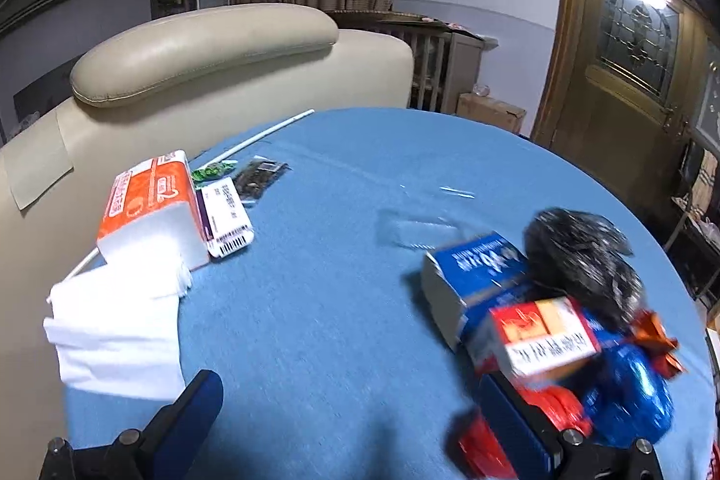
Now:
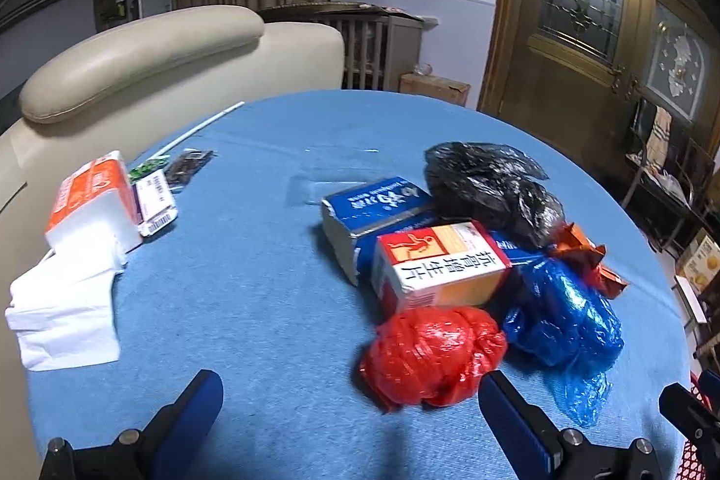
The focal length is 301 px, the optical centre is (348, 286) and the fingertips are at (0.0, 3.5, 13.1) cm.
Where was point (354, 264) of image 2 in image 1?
[458, 331]
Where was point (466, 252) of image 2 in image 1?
[564, 332]
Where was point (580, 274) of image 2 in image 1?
[651, 360]
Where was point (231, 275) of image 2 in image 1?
[317, 322]
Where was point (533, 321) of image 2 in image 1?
[606, 402]
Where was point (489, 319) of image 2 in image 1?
[578, 404]
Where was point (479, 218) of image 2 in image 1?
[573, 294]
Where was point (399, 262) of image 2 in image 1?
[510, 342]
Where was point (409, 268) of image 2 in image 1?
[519, 349]
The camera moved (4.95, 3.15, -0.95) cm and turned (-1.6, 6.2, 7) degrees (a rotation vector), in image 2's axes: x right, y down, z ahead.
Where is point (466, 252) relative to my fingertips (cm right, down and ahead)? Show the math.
Same point in image 1: (564, 332)
Lens distortion: too large to triangulate
Depth by eye ~ 18.1 cm
Right of the camera ~ 7.6 cm
Down from the camera ~ -2.2 cm
From the fingertips = (right, down, depth) - fingertips = (7.6, -2.2, 18.1) - (0.0, 3.5, 13.1) = (7.6, -5.7, 5.0) cm
If I closed now, would that point be between the fingertips? no
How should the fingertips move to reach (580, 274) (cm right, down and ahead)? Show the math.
Same point in image 1: (651, 360)
Lens distortion: too large to triangulate
Depth by eye ~ 15.5 cm
Right of the camera ~ 15.3 cm
Down from the camera ~ -0.8 cm
From the fingertips = (right, down, depth) - fingertips = (15.3, -0.8, 15.5) - (0.0, 3.5, 13.1) = (15.3, -4.3, 2.4) cm
If I closed now, would that point be between the fingertips? no
